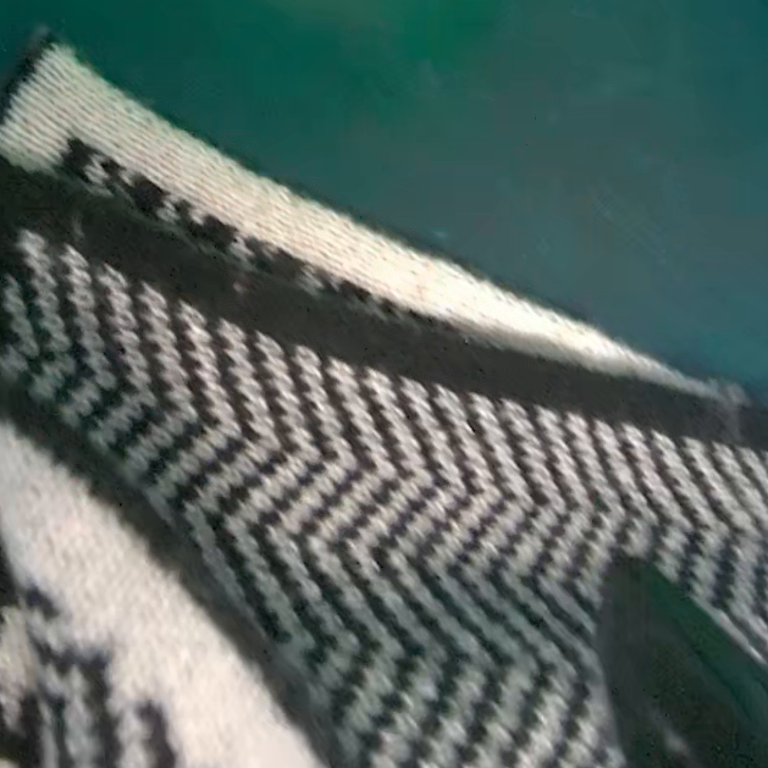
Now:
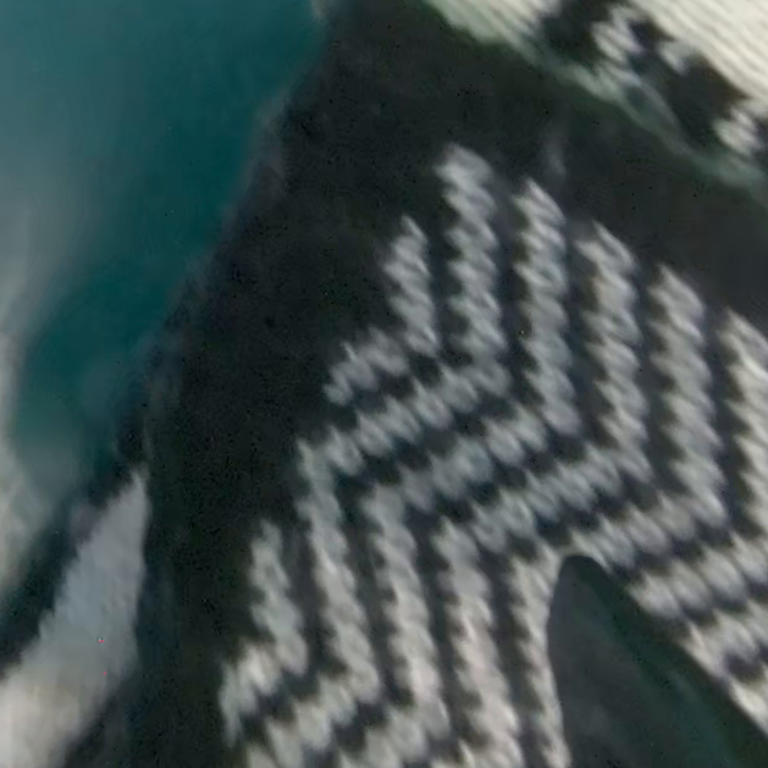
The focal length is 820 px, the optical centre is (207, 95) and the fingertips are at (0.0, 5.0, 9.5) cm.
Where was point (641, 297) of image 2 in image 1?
[134, 301]
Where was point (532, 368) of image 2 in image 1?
[86, 354]
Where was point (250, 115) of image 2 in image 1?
out of view
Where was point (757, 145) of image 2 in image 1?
[177, 217]
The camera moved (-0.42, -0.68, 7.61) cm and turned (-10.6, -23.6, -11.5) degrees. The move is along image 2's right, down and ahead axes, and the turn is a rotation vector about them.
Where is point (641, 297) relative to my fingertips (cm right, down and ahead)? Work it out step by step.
Same point in image 1: (134, 301)
Lens distortion: small
Corrected for the turn = (134, 301) rotated by (10.6, 23.6, 11.5) degrees = (451, 165)
Disparity in x = 451 - 641 = -190 px
Pixels from centre = 451 - 207 = 244 px
Depth = (focal length * move right - pixels from centre * move ahead) / disparity = (820 * (-0.42) - 244 * 7.61) / (-190) = (-344.4 - 1856.84) / (-190) = -2201.24 / (-190) = 11.6 cm
Right of the camera: about 6.1 cm
Down from the camera: about 2.7 cm
From the fingertips = (right, down, depth) - fingertips = (6.1, 2.7, 11.6) - (0.0, 5.0, 9.5) = (6.1, -2.3, 2.1) cm
Between the fingers? no
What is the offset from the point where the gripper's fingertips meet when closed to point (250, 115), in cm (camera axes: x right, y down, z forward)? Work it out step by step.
Same point in image 1: out of view, so can't triangulate
Estimated depth: about 11.6 cm
Right of the camera = (x - centre x) * depth / focal length = (250 - 207) * 11.6 / 820 = 0.6 cm
Down from the camera = (y - centre y) * depth / focal length = (115 - 95) * 11.6 / 820 = 0.3 cm
From the fingertips = (right, down, depth) - fingertips = (0.6, 0.3, 11.6) - (0.0, 5.0, 9.5) = (0.6, -4.7, 2.1) cm
Between the fingers? no
